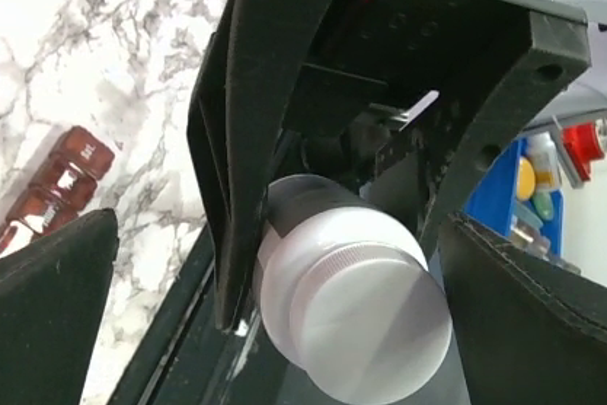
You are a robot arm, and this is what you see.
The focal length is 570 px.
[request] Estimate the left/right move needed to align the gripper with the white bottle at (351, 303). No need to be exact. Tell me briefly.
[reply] 0.02m right, more or less.
